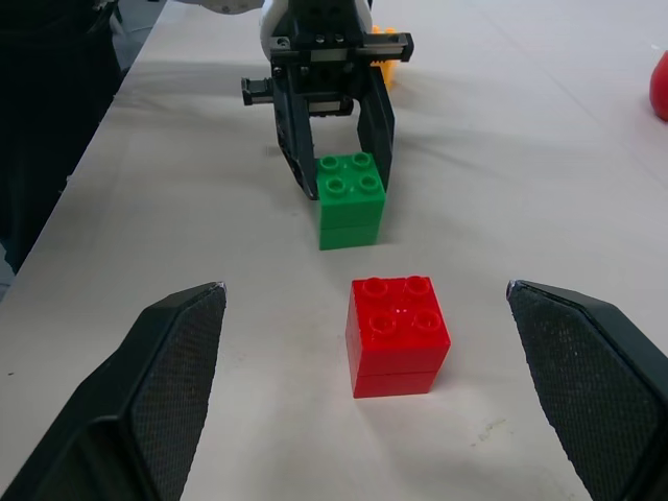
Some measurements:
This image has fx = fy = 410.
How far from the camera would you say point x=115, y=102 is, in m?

Approximately 0.313 meters.

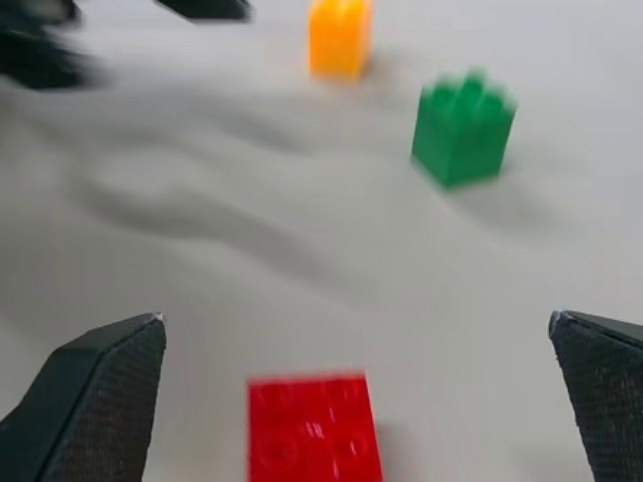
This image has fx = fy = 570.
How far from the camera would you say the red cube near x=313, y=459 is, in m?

Approximately 0.130 meters.

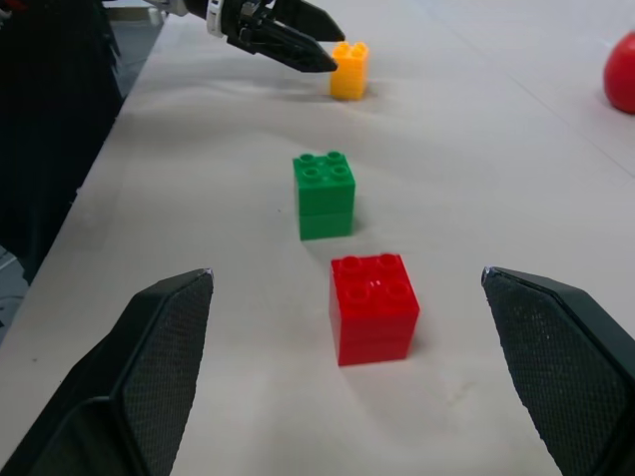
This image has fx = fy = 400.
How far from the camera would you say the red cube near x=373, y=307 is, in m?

Approximately 0.148 meters.

